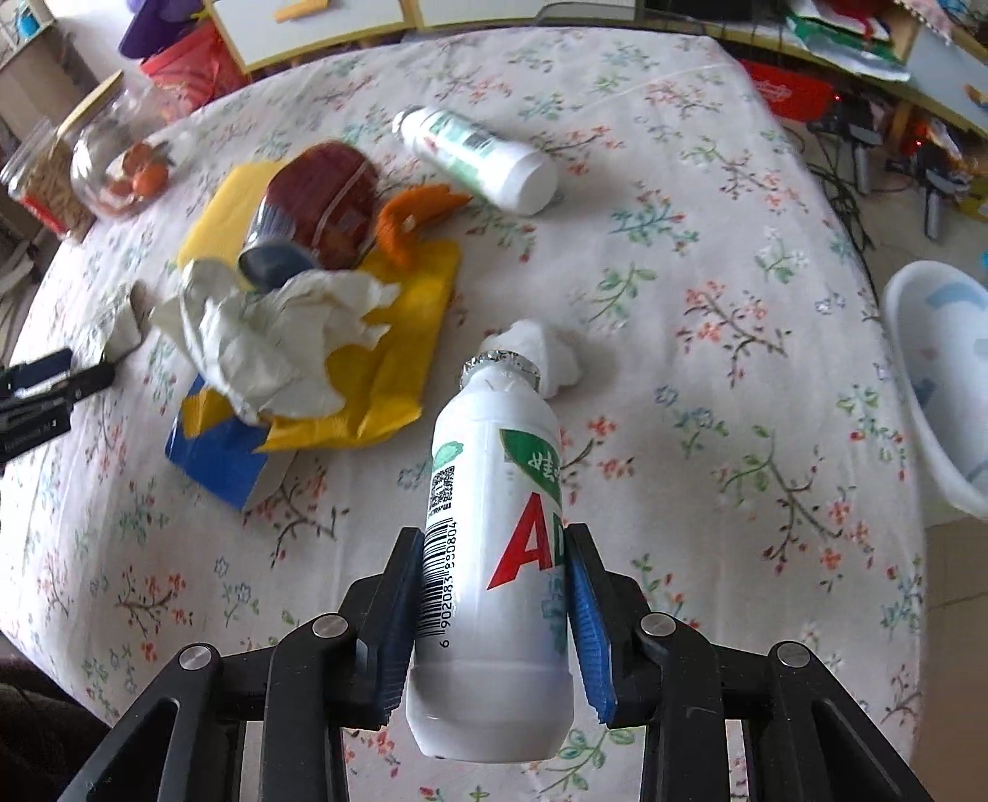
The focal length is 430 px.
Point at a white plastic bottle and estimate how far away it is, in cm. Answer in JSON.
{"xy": [488, 680], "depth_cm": 7.6}
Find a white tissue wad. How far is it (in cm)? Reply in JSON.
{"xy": [536, 340], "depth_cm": 15.8}
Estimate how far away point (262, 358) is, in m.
0.123
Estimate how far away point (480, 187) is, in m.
0.193
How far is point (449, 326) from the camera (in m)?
0.181
